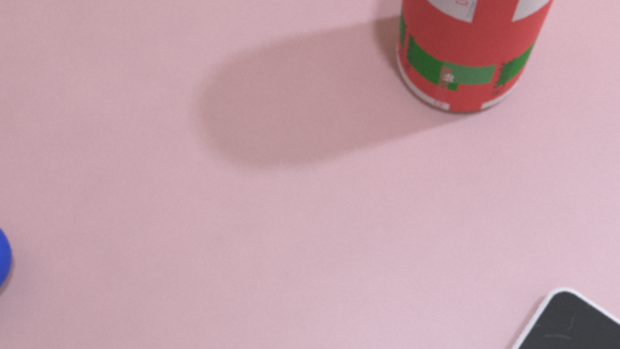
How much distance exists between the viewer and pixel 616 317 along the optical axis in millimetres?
366

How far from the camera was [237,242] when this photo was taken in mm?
394

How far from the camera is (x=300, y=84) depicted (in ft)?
1.386

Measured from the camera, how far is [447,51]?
355 mm

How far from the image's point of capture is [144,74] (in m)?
0.429

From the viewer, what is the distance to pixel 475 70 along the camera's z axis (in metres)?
0.364
